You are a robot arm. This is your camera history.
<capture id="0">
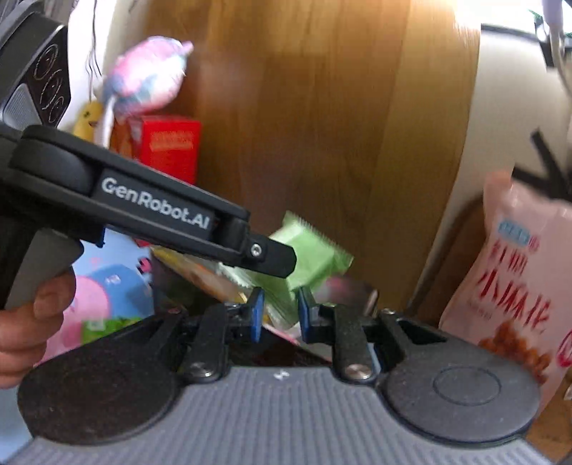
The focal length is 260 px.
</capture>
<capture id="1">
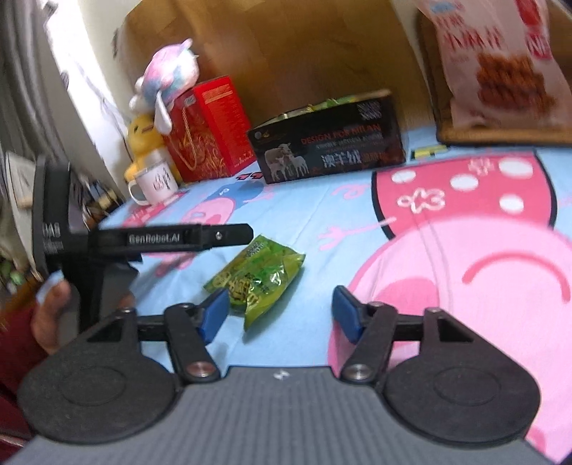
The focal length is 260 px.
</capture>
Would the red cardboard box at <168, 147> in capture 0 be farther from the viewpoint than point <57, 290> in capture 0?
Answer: Yes
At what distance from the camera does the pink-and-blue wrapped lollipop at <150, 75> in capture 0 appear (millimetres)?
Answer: 329 mm
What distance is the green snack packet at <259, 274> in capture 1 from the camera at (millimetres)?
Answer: 195 mm
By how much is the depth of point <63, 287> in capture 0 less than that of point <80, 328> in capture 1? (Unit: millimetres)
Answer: 75 mm
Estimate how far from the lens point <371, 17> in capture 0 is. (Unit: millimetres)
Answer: 227 mm
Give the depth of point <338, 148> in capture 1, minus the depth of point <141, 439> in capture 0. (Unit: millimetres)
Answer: 276 mm
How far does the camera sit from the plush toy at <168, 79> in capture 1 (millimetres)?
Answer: 455 mm
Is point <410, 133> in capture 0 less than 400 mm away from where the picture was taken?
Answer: Yes
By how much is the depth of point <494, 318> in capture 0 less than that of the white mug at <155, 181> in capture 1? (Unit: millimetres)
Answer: 374 mm
